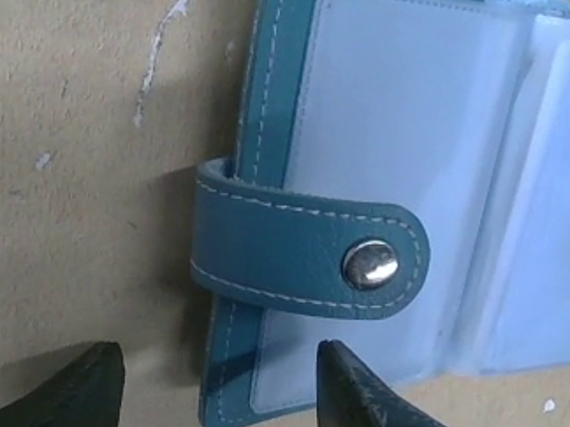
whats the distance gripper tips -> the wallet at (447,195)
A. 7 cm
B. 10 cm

A. 7 cm

